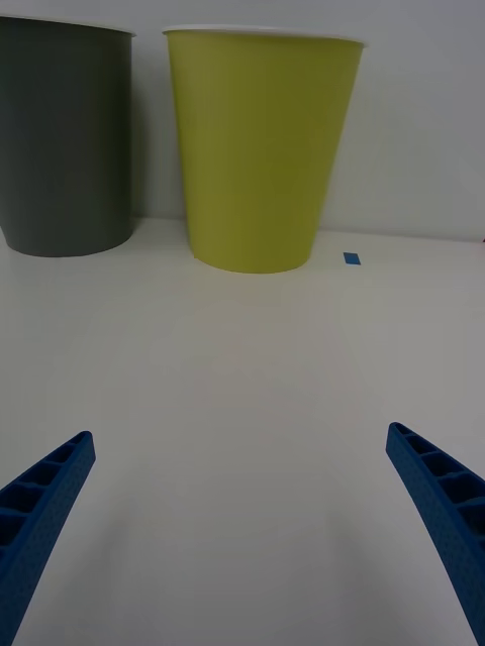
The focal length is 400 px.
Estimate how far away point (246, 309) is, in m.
0.39
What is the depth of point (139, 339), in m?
0.34
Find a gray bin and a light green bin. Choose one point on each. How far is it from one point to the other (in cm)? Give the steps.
Gray bin: pixel (65, 141), depth ≈ 40.5 cm
Light green bin: pixel (262, 151), depth ≈ 37.6 cm
Difference across the image ≈ 20.3 cm
Depth difference = 40.5 - 37.6 = 2.9 cm
Total distance = √(difference across the image² + depth difference²) = √(20.3² + 2.9²) = 20.5 cm
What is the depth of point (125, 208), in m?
0.51
